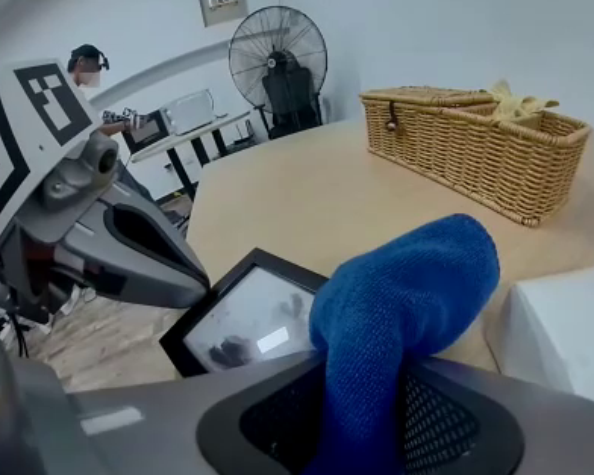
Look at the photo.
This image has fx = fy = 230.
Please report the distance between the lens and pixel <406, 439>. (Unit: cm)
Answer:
7
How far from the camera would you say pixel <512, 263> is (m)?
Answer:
0.12
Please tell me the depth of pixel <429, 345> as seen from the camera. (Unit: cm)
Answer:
8
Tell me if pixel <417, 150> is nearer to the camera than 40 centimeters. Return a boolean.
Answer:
true
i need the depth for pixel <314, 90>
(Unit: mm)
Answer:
1910
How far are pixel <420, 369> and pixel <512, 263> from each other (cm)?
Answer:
14
